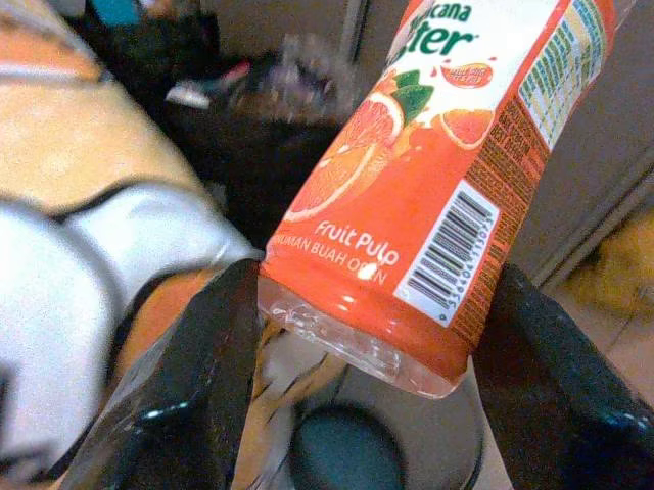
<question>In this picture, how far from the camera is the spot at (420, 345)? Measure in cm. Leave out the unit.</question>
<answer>8</answer>
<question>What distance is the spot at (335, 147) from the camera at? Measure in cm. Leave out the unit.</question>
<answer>10</answer>
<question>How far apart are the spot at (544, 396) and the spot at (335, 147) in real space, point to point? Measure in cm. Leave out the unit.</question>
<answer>7</answer>
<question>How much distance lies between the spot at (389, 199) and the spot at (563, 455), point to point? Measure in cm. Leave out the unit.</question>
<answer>5</answer>
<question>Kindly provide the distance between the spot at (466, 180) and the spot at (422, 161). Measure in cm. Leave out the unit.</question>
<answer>1</answer>
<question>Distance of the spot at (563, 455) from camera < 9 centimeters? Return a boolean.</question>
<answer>true</answer>
